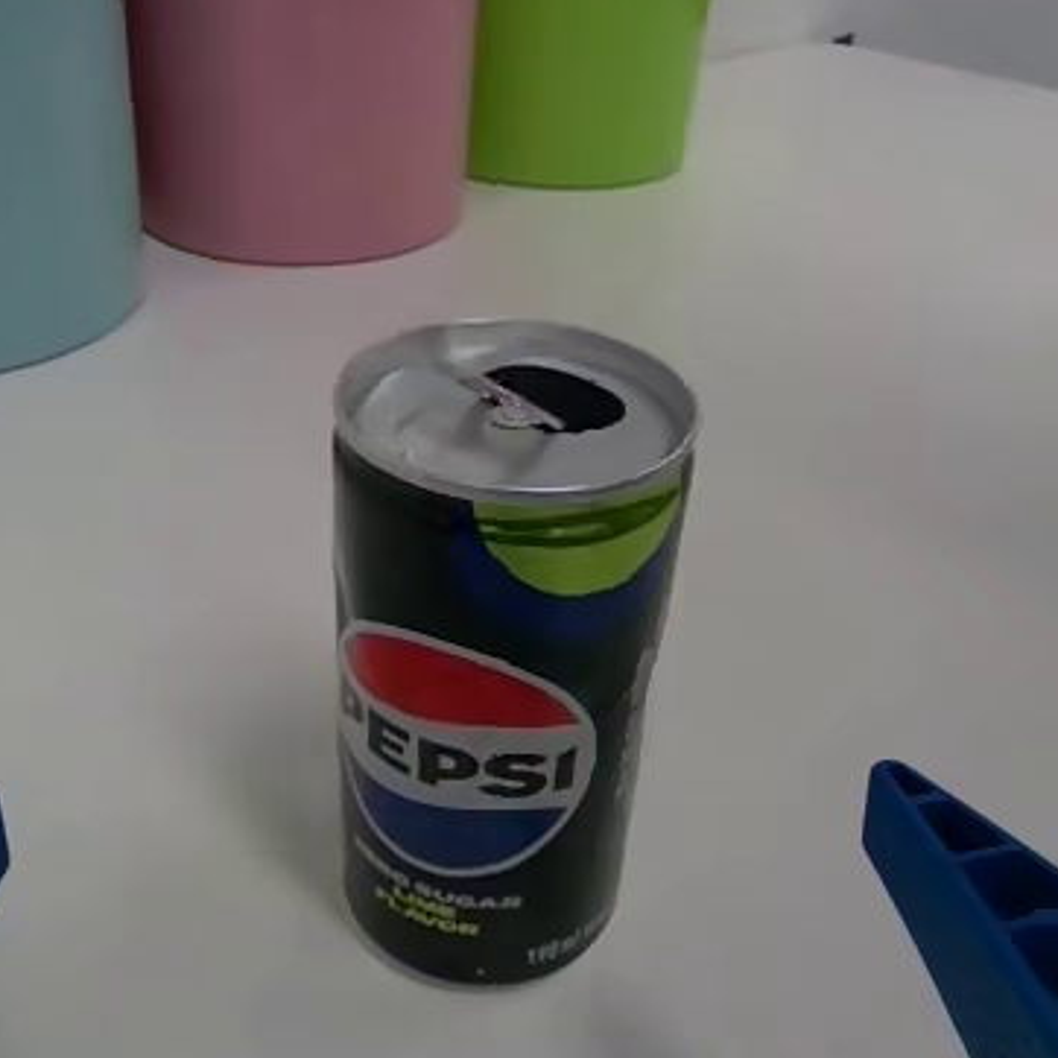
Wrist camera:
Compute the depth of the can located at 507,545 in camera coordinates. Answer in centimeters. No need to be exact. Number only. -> 15
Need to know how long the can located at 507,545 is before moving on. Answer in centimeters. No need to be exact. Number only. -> 11
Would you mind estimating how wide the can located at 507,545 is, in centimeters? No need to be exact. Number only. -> 5
